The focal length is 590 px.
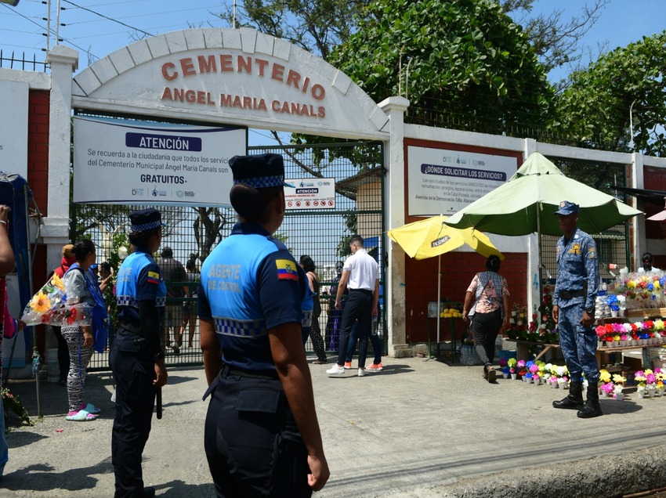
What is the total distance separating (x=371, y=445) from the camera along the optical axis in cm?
503

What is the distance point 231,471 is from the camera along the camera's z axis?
215cm

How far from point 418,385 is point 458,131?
5446 mm

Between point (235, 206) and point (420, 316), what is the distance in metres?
8.78

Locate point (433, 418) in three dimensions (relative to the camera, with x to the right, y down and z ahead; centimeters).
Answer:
(103, 173, 601)

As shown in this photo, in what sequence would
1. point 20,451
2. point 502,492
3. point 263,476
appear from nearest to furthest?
point 263,476
point 502,492
point 20,451

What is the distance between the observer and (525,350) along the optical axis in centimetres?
901

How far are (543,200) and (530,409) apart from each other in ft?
9.47

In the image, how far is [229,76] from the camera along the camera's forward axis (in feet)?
31.6

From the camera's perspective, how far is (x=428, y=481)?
4.11m

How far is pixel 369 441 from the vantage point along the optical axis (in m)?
5.18

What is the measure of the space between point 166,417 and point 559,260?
460 cm

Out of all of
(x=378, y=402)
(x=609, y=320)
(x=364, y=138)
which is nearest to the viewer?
(x=378, y=402)

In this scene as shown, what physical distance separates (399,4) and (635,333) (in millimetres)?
11202

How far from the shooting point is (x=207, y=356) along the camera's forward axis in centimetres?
257

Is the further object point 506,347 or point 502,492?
point 506,347

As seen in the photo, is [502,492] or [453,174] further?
[453,174]

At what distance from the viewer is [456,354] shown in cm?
1081

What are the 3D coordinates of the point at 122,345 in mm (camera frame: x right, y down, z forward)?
(-1418, 652, 3971)

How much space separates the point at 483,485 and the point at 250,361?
2.40 m

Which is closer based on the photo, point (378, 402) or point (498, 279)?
point (378, 402)

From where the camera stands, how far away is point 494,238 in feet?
37.8

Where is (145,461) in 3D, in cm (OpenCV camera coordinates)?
(-151, 171, 473)
